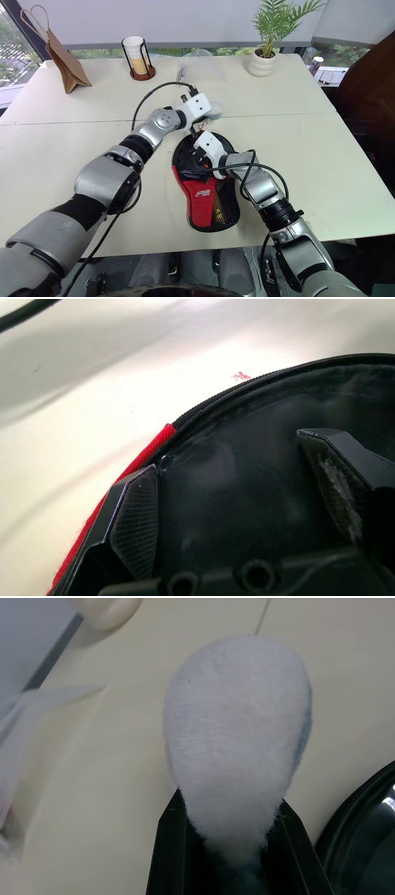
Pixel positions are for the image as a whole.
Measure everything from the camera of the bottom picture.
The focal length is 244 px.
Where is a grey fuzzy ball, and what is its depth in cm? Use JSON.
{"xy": [237, 740], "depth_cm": 5.7}
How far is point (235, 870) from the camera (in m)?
0.07
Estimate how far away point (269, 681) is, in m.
0.06
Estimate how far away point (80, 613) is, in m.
0.32
